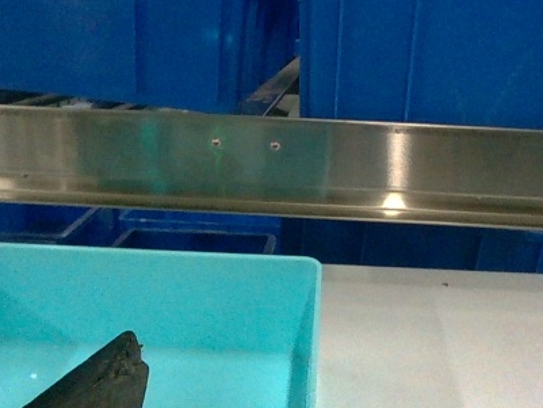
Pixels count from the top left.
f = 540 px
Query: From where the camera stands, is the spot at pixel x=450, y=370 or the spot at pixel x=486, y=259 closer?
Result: The spot at pixel x=450, y=370.
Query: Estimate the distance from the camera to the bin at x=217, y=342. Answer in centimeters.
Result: 47.5 cm.
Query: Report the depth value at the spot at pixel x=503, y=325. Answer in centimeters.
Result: 50.7 cm.
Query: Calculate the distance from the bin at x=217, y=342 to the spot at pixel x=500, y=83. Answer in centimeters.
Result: 34.6 cm.
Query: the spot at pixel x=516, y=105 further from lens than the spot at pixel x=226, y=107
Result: Nope.
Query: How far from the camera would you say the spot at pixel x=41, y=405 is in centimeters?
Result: 8.0 cm.
